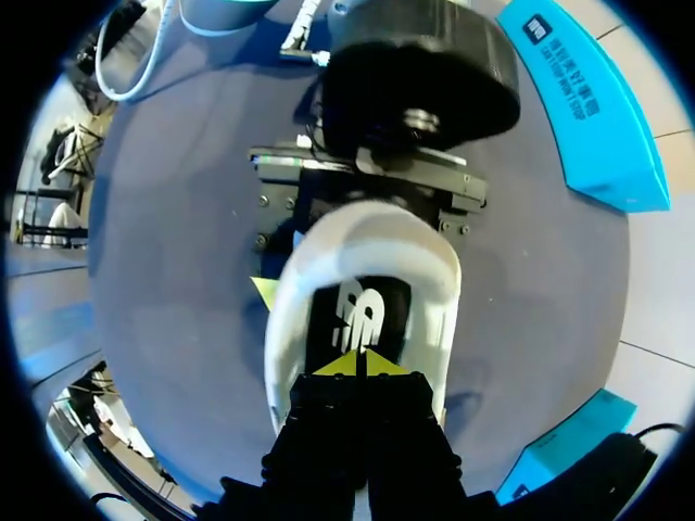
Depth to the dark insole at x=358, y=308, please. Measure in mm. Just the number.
131
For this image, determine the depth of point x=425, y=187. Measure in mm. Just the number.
113
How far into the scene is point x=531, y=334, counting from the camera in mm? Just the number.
194
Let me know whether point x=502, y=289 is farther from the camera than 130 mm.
Yes
